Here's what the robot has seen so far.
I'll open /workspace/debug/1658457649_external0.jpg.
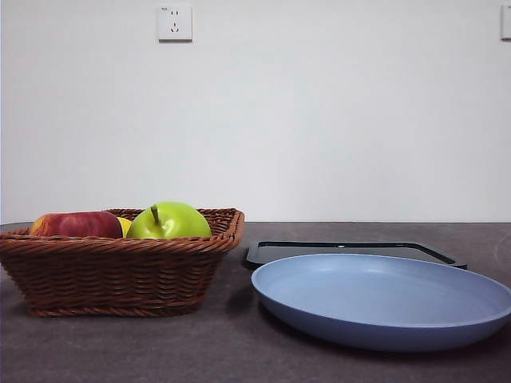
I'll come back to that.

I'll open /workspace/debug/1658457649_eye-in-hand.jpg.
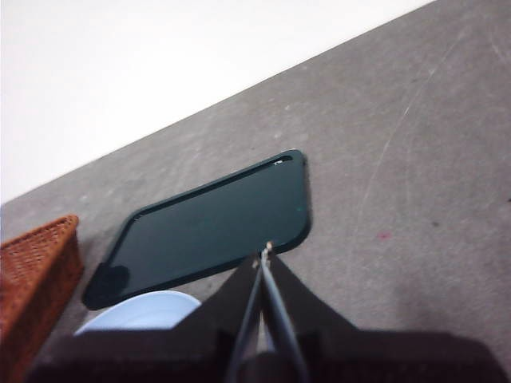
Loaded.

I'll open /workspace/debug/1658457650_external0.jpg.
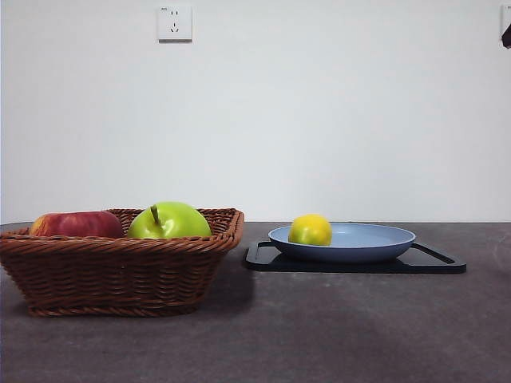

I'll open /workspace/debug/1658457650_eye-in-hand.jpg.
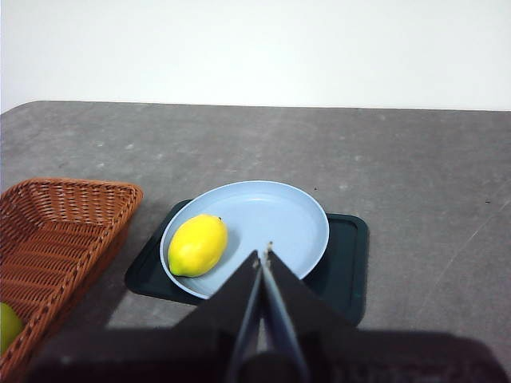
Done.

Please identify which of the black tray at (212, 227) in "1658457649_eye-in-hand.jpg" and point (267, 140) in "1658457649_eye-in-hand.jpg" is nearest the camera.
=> the black tray at (212, 227) in "1658457649_eye-in-hand.jpg"
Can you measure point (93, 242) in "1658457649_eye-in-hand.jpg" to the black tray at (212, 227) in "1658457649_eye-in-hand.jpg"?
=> 23 cm
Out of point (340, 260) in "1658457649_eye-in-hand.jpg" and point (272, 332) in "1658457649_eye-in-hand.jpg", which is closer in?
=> point (272, 332) in "1658457649_eye-in-hand.jpg"
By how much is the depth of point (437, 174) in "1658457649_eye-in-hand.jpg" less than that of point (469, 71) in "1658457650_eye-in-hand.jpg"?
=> 34 cm
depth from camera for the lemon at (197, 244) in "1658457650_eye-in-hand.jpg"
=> 38 cm
